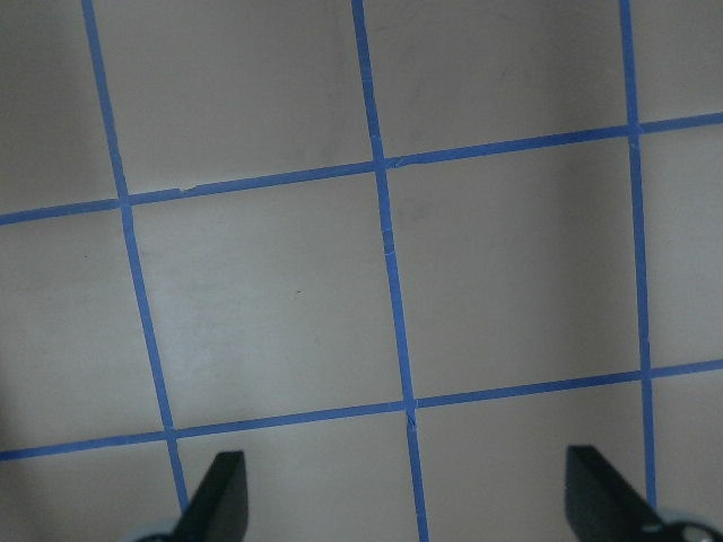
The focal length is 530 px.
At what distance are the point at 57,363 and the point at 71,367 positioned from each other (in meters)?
0.01

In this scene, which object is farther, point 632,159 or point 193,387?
point 193,387

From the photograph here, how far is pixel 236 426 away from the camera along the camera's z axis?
1.762ft

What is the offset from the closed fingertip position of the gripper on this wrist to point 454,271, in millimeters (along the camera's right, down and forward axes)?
(76, -57, 350)

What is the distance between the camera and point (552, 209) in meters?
0.50

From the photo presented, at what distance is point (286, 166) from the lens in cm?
49.6

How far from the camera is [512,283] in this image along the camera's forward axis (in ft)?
1.68

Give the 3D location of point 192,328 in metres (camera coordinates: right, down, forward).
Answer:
(-0.170, 0.057, 0.521)

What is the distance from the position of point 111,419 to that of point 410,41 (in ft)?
1.55

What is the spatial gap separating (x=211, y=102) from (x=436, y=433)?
1.281 ft

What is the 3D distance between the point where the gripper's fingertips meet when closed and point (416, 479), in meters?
0.42

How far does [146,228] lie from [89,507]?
0.30m

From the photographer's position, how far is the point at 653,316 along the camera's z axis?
1.691ft

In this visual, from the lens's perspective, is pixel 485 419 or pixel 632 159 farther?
pixel 485 419

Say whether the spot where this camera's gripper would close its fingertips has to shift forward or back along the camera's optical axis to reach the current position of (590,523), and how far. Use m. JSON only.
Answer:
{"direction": "back", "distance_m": 0.031}

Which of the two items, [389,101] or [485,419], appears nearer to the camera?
[389,101]

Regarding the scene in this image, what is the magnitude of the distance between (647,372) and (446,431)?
8.24 inches

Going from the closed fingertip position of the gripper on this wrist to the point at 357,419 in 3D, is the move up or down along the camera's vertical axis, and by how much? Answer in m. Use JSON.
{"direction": "down", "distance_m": 0.093}

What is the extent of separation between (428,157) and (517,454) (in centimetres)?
31.4

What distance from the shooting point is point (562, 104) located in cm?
48.6

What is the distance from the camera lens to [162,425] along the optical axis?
53.7 cm

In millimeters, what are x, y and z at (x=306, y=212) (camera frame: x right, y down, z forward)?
(-55, -56, 503)

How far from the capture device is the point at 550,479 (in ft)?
1.78

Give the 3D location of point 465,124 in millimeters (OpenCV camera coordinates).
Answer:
(95, -136, 489)

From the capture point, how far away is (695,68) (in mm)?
479
